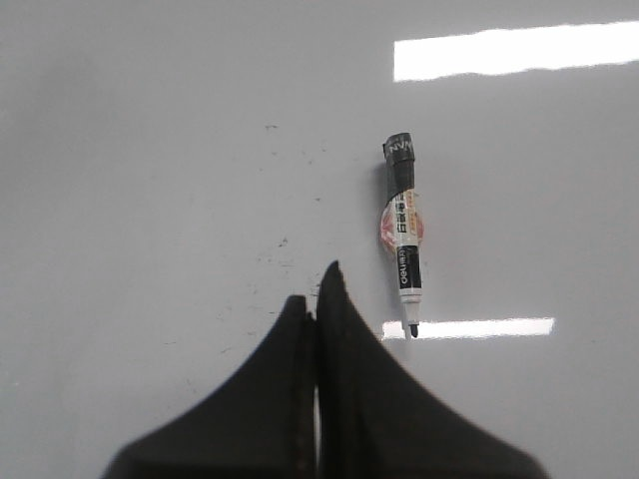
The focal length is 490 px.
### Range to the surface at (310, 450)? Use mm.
70 millimeters

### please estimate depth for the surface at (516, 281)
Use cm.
32.9 centimeters

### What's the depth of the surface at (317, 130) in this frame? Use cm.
37.1 centimeters

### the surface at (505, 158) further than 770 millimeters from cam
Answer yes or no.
no

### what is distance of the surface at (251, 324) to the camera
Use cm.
33.2 centimeters

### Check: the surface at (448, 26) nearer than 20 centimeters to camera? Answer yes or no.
no

